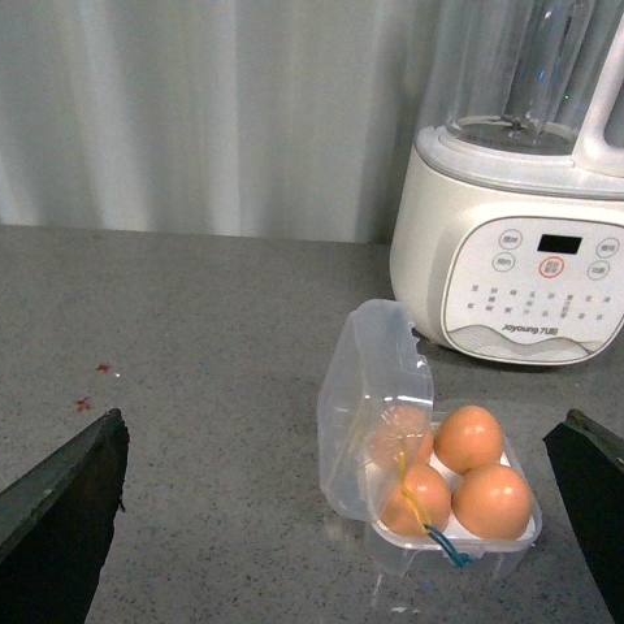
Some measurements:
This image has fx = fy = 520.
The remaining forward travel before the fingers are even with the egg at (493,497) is 11.9 centimeters.
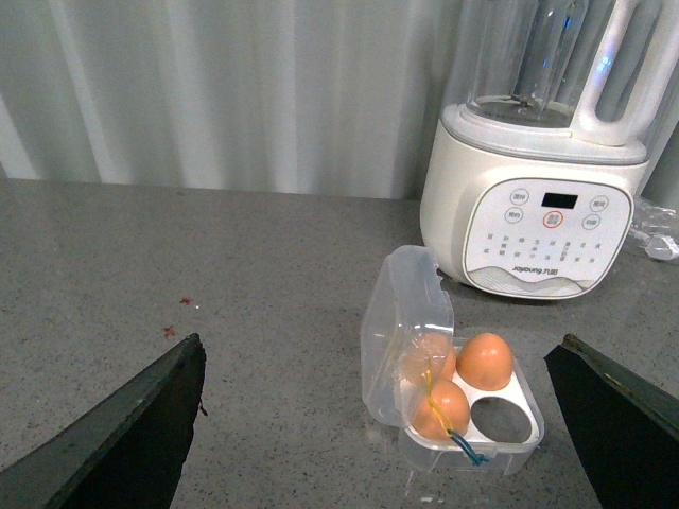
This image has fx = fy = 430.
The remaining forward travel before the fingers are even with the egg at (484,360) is 16.3 centimeters.
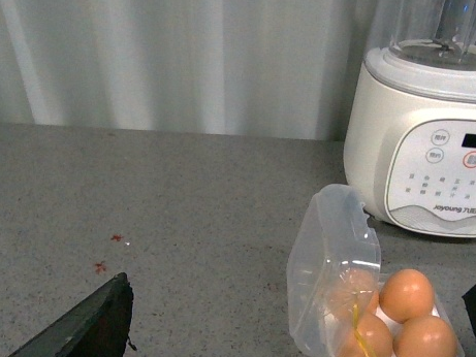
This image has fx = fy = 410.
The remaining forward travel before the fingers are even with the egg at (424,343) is 12.0 centimeters.
